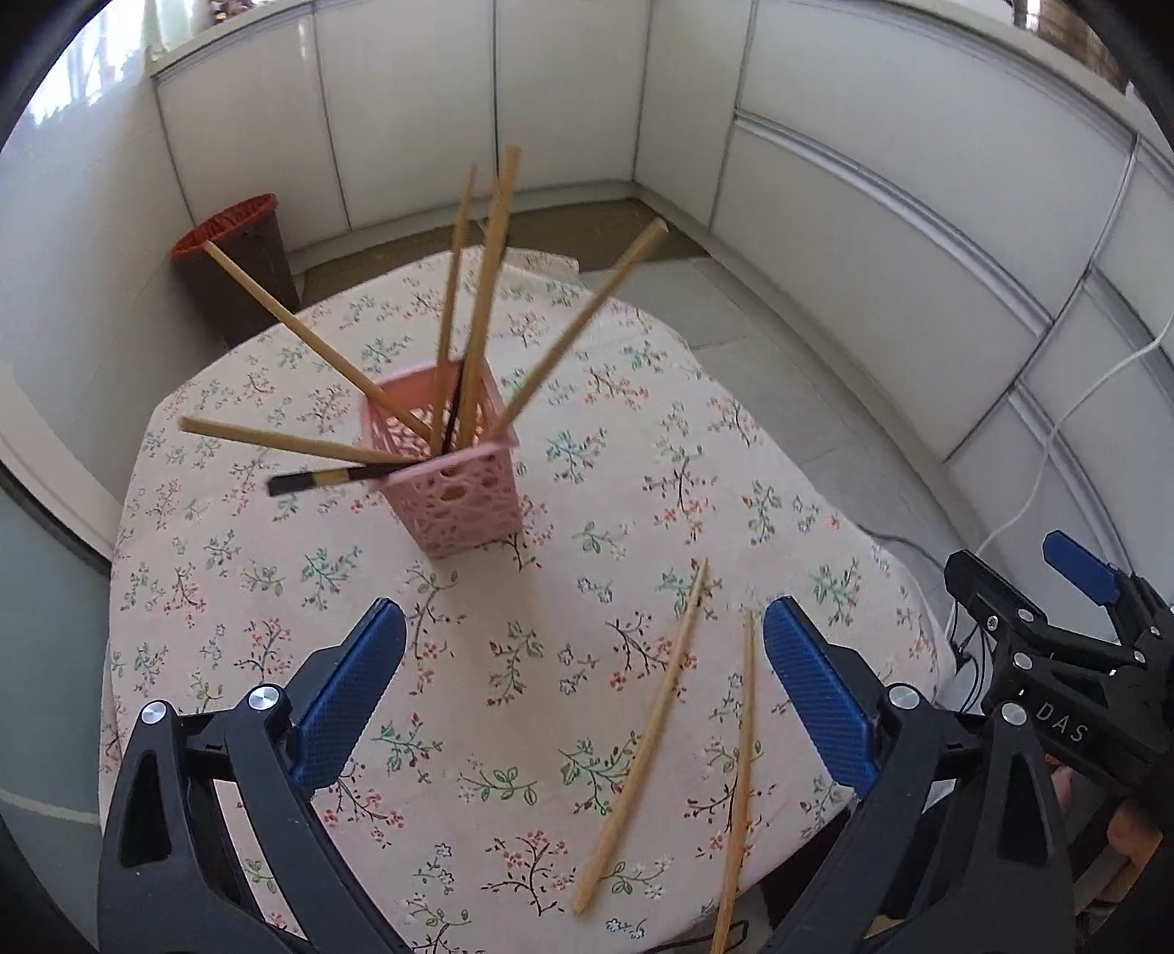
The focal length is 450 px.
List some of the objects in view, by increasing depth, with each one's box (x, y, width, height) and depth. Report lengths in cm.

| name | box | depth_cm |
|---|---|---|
| black paintbrush | [266, 462, 150, 35] | 13.8 |
| wooden chopstick | [572, 558, 136, 357] | 19.7 |
| wooden chopstick | [456, 147, 65, 302] | 20.4 |
| wooden chopstick | [202, 241, 229, 199] | 20.5 |
| pink plastic basket | [361, 361, 161, 197] | 24.3 |
| brown trash bin | [171, 194, 128, 153] | 58.3 |

